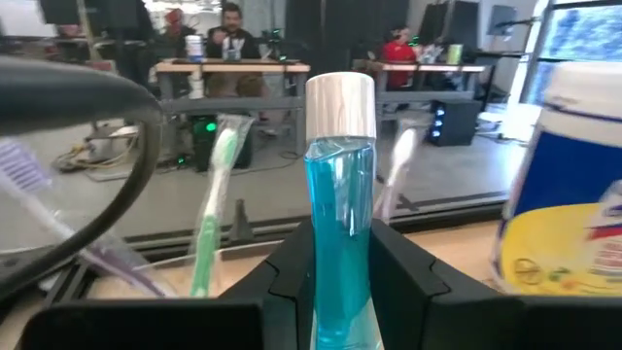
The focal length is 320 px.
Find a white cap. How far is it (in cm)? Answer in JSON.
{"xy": [340, 112], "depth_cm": 9.4}
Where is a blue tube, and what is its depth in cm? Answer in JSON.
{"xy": [340, 157], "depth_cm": 9.3}
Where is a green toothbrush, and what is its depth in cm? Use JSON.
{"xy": [225, 149], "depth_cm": 22.9}
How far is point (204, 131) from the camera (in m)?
2.79
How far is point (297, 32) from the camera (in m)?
3.51
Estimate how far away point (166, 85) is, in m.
2.90
